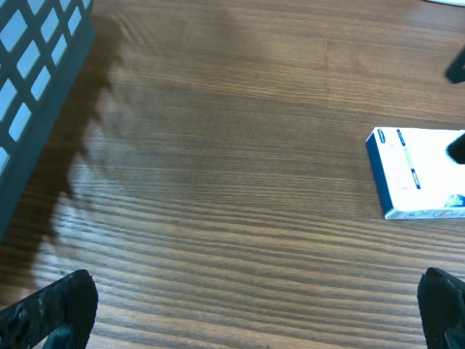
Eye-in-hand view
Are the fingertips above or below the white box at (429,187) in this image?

In the image, the fingertips are below the white box at (429,187).

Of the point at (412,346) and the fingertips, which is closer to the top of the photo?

The fingertips are closer to the top edge than the point at (412,346).

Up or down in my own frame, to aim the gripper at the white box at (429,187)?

Move down.

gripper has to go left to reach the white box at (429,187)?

Nope

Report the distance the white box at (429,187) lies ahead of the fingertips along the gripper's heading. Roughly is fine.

Roughly 0.16 m ahead of the tips.

